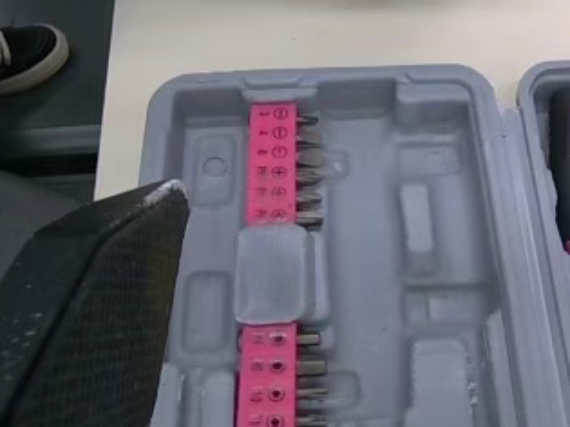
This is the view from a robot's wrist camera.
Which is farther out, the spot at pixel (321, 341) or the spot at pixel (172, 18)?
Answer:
the spot at pixel (172, 18)
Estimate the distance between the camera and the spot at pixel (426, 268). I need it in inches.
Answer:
8.7 inches
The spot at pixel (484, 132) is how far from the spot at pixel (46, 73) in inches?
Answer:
42.5 inches
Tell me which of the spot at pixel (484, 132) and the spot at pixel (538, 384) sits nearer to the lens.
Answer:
the spot at pixel (538, 384)
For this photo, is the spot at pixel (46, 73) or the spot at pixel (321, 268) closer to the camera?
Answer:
the spot at pixel (321, 268)
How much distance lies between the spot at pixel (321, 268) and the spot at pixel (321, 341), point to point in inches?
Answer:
0.9 inches
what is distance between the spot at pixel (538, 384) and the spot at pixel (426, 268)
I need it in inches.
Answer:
1.9 inches
